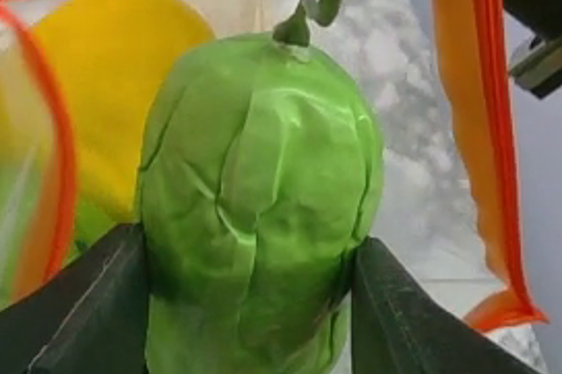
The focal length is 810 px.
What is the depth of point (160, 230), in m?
0.14
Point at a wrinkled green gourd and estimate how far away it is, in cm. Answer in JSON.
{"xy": [261, 162], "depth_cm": 12.4}
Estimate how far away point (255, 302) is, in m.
0.13
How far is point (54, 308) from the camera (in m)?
0.10
